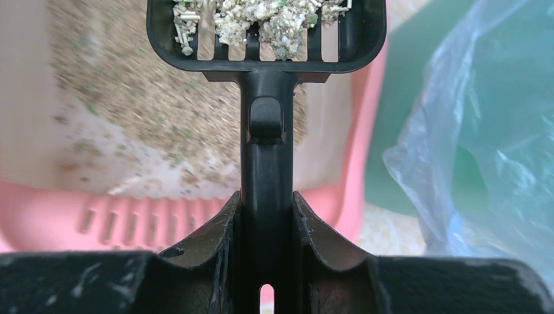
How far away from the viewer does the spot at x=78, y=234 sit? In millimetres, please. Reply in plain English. It's roughly 159mm from the lens.
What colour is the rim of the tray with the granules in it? The rim is pink.
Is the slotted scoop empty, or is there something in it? It has clumps in it.
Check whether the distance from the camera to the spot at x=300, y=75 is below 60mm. no
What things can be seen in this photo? A slotted scoop holding clumps, a pink-rimmed tray with scattered granules, a green container with a plastic bag, and the gripper's dark fingers.
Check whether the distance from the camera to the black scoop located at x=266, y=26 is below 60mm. no
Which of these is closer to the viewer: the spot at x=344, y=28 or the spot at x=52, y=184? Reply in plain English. It looks like the spot at x=344, y=28 is nearer.
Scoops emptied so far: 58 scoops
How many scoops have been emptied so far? 58 scoops
